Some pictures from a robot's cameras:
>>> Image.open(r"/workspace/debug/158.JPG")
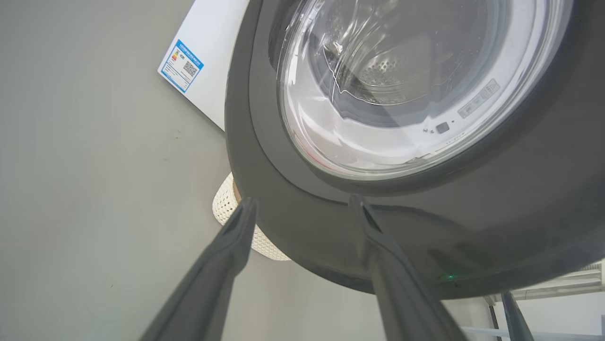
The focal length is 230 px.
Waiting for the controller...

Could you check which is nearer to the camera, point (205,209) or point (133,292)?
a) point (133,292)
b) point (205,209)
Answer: a)
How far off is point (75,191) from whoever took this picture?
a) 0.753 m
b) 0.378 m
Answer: b)
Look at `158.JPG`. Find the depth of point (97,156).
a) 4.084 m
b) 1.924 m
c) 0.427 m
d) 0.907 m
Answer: c)
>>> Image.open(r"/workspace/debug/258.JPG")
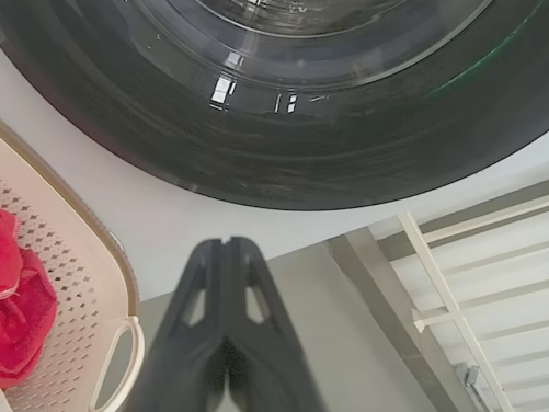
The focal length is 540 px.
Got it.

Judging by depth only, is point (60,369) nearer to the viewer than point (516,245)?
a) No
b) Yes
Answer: b)
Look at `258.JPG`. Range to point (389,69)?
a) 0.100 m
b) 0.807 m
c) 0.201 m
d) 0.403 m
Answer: d)
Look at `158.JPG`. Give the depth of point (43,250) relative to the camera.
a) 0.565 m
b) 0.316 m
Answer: b)
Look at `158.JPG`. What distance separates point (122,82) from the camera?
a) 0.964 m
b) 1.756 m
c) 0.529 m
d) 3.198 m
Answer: c)
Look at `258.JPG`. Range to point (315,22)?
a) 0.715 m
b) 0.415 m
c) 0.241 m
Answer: b)
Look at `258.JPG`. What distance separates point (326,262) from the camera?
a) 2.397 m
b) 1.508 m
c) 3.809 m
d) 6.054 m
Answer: b)
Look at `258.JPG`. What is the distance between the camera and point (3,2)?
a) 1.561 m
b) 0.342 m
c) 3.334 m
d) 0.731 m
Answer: b)
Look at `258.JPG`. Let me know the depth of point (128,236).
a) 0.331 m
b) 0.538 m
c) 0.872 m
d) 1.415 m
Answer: b)
